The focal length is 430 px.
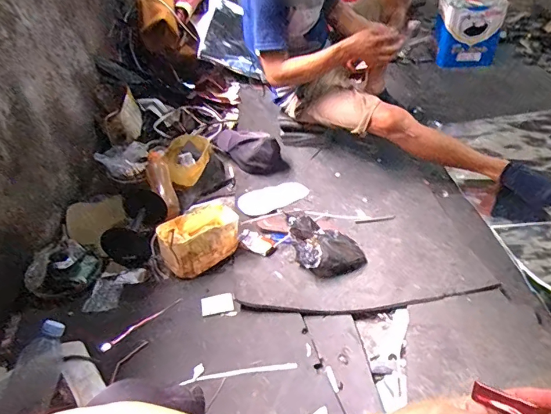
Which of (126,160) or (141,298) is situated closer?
(141,298)

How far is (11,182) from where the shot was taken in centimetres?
106.7

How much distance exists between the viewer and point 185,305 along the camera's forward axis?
959mm

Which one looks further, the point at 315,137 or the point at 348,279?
the point at 315,137

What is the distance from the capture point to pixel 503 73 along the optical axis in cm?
188.9

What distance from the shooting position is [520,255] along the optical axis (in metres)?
1.034

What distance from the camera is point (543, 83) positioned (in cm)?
180.1

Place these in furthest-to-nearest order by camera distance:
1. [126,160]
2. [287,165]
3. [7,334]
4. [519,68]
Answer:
1. [519,68]
2. [287,165]
3. [126,160]
4. [7,334]

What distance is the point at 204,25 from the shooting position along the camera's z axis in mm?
1919

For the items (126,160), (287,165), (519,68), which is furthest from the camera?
(519,68)

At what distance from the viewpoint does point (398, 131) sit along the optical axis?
1281 millimetres

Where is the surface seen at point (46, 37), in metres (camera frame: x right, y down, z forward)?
(-0.644, -0.475, 1.233)

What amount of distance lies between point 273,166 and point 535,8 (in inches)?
76.15

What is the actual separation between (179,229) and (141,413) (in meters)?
0.758

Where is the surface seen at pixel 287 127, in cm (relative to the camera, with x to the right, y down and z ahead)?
(4.0, -28.0, 154.7)

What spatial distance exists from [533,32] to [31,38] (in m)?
2.225

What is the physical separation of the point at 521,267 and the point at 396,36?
0.701m

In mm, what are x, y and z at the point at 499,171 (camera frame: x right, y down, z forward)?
(669, -105, 1308)

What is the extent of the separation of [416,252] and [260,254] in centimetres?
39.6

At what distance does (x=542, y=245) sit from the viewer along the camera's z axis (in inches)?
42.43

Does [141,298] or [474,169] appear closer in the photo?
[141,298]

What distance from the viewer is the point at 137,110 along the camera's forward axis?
5.244 feet

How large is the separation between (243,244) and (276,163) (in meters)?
0.412
